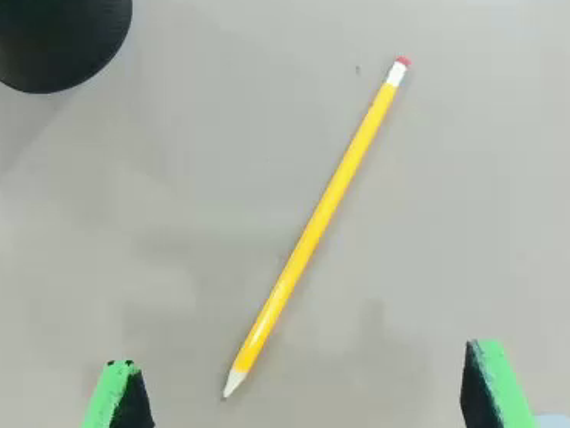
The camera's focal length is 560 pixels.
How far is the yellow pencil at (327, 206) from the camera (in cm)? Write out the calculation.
True size ≈ 18.4 cm
Edges: (225, 397), (406, 59)
Size in pixels = sqrt((406 - 225)^2 + (397 - 59)^2) = 383 px
Depth = focal length * true size / size in pixels = 560 * 18.4 / 383 = 26.9 cm
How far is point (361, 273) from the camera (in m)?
0.26
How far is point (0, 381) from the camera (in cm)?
22.8
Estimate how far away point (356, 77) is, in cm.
26.4
